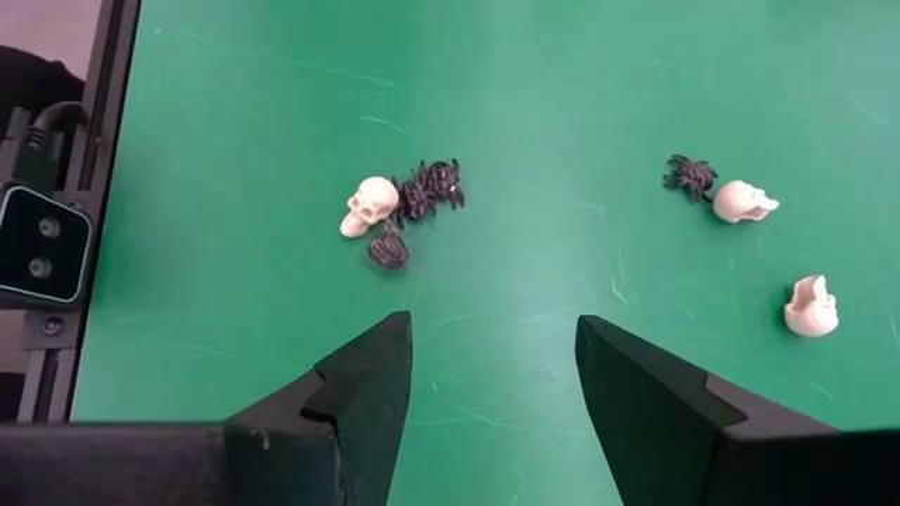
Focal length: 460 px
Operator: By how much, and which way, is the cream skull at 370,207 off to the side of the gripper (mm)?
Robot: Left by 54 mm.
